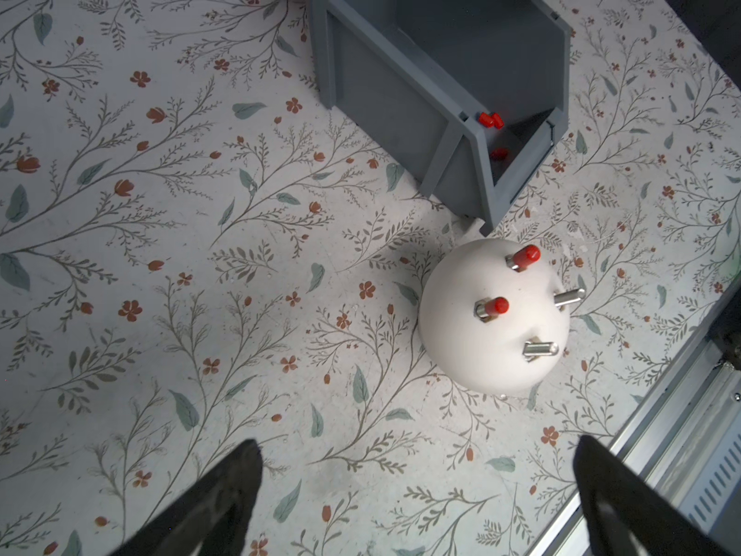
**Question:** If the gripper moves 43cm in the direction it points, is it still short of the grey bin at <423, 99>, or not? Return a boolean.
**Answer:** False

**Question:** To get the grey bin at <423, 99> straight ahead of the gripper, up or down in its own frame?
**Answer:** Up

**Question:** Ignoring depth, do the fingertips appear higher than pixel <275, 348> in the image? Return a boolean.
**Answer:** False

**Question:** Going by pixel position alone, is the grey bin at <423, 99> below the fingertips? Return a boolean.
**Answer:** False

